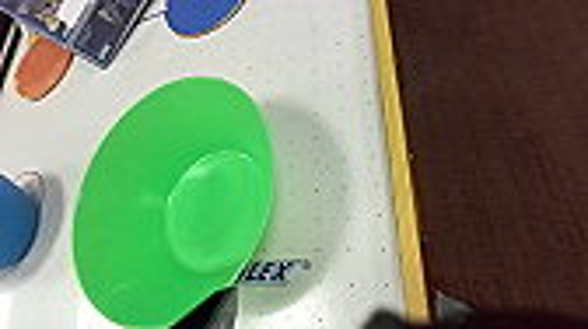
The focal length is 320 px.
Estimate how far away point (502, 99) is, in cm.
94.6
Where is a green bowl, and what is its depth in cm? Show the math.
Position in the image: (176, 201)
Edge pixels: (78, 201), (271, 201)
Size in pixels = 271 - 78 = 193 px
Physical size ~ 17.6 cm
Distance from the camera = focal length * physical size / size in pixels = 320 * 17.6 / 193 = 29.2 cm
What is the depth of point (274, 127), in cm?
29.8
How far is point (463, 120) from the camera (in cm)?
97.5
